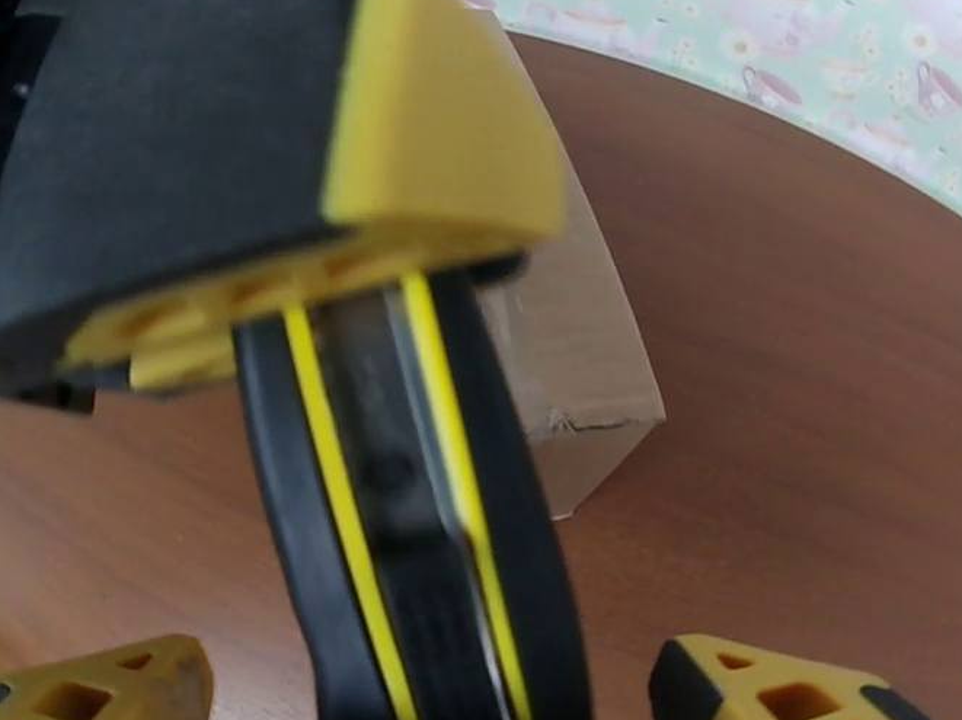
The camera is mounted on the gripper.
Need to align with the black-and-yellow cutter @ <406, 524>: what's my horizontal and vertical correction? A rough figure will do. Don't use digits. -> Left: one centimetre and up: four centimetres.
